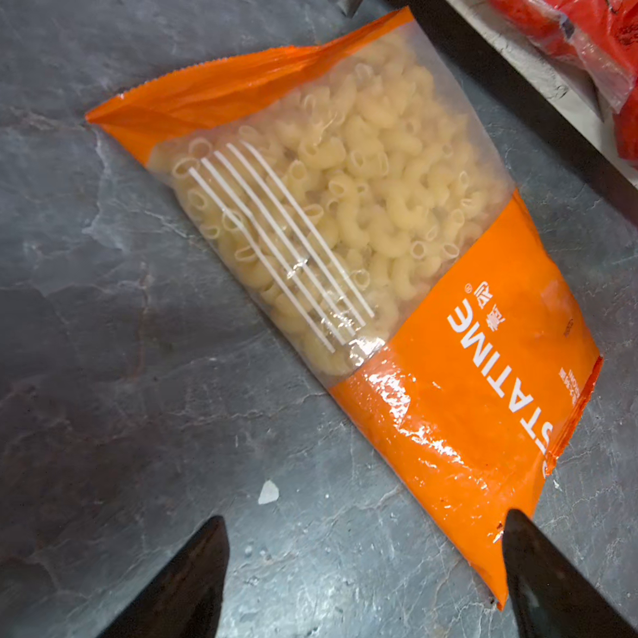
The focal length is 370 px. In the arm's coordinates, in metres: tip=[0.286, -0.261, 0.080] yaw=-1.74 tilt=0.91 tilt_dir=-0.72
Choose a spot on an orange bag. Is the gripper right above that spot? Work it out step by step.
Orange bag: pixel (324, 155)
Where the gripper would land: (264, 497)
Error right in the image: about 0.003 m
Error up in the image: about 0.132 m
Image right, in the arm's axes = (cos(yaw), sin(yaw)) = (cos(-1.74), sin(-1.74)) = (-0.168, -0.986)
Image up, in the arm's axes = (-sin(yaw), cos(yaw)) = (0.986, -0.168)
Move = error right * image right + error up * image up = 0.003 * (-0.168, -0.986) + 0.132 * (0.986, -0.168) = (0.130, -0.025) m
Target = tip + move = (0.286, -0.261) + (0.130, -0.025) = (0.416, -0.286) m
Length of the move = sqrt(0.130^2 + (-0.025)^2) = 0.132 m
Lined up (within 0.02 m)? 0.132 >= 0.02, so no
